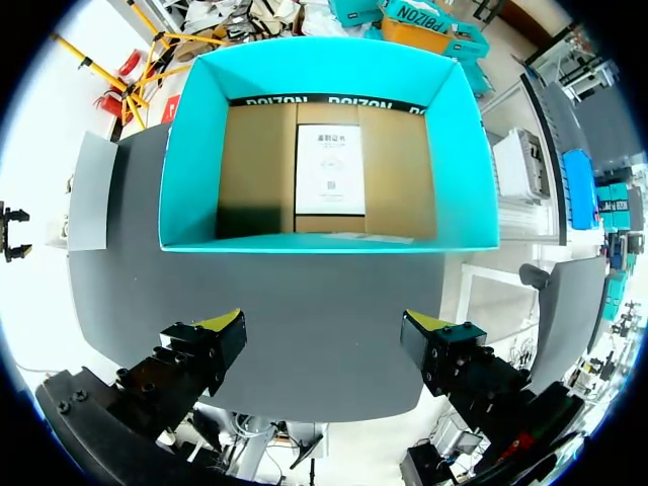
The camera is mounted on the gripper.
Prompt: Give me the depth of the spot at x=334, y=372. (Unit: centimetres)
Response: Maybe 35.4 centimetres.

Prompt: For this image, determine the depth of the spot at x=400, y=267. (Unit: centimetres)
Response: Its depth is about 35.2 centimetres.

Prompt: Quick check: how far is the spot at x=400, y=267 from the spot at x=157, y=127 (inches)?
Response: Around 24.6 inches.

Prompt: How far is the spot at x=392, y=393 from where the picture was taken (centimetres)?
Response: The spot at x=392, y=393 sits about 35.9 centimetres away.

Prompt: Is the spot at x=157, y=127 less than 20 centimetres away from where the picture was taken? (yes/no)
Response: no

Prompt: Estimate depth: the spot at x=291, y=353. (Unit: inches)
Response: 13.8 inches from the camera.

